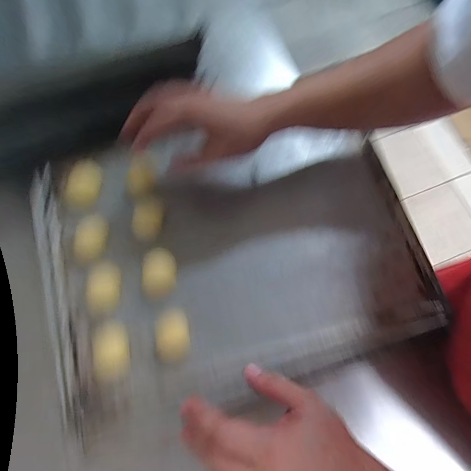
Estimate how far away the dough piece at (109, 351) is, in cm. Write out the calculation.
Edges: (108, 322), (113, 380)
True span ≈ 6.7 cm
Apparent span = sqrt((113 - 108)^2 + (380 - 322)^2) = 58 px
Focal length ≈ 320 px
Depth = focal length * true span / apparent span = 320 * 6.7 / 58 = 37.0 cm
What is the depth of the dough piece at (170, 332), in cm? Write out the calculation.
Edges: (173, 308), (172, 361)
True span ≈ 6.1 cm
Apparent span = sqrt((173 - 172)^2 + (361 - 308)^2) = 53 px
Depth = focal length * true span / apparent span = 320 * 6.1 / 53 = 36.8 cm
